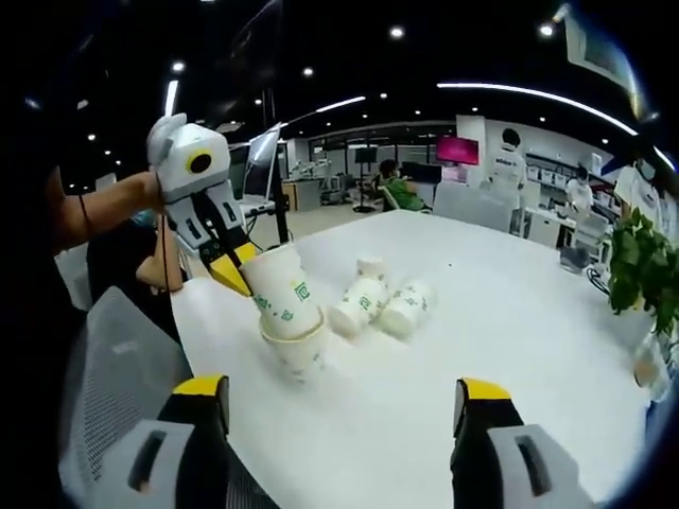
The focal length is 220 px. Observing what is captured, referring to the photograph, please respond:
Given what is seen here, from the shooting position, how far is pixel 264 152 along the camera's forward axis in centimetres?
60.0

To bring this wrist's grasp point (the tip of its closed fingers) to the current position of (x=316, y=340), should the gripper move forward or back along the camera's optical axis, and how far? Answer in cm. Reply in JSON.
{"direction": "forward", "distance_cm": 9.5}

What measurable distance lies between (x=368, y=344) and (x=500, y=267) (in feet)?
1.627

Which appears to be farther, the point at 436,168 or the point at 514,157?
the point at 436,168

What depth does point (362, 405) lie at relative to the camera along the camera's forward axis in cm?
23.0

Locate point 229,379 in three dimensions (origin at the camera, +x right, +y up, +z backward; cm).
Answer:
(-15.4, -14.8, -26.0)

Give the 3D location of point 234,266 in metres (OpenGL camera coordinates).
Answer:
(-0.101, 0.006, -0.200)

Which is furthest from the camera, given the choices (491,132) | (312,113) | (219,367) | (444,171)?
(312,113)

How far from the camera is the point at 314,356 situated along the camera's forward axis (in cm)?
23.1

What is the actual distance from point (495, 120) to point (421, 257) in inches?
195.48

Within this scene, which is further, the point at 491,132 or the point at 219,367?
the point at 491,132

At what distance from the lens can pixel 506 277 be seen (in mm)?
489

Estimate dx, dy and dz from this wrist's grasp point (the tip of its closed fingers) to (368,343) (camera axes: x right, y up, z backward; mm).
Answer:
(32, -52, -200)

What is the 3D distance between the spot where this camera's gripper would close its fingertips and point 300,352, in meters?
0.107

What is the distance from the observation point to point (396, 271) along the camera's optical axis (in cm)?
53.6

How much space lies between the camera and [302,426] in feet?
0.669

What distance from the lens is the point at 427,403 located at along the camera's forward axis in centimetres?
22.2

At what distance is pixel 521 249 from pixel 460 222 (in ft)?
1.314

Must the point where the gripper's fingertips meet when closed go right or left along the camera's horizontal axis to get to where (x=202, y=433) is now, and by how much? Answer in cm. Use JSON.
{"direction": "left", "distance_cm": 6.1}

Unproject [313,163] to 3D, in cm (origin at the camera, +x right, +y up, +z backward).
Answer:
(-63.1, 258.0, -482.6)

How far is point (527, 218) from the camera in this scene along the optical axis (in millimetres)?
1851

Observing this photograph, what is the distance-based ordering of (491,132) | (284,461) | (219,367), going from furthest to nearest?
(491,132) > (219,367) > (284,461)

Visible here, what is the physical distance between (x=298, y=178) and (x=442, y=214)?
4598mm

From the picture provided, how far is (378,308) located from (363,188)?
4.622m

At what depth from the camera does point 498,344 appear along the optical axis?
29.0cm

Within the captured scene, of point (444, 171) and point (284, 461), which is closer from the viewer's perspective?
point (284, 461)

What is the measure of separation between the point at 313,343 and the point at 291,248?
0.319 feet
